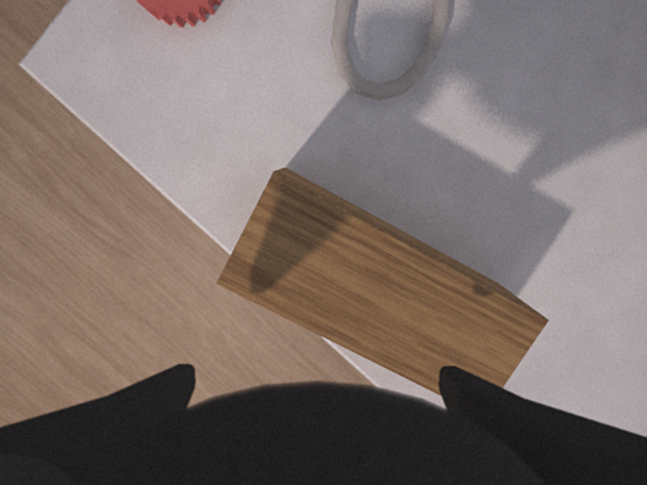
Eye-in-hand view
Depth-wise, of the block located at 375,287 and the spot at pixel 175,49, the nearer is the block located at 375,287.
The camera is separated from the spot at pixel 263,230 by 0.135 m.
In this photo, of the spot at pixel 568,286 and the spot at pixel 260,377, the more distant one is the spot at pixel 260,377.
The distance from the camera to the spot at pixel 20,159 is 1.023 m.
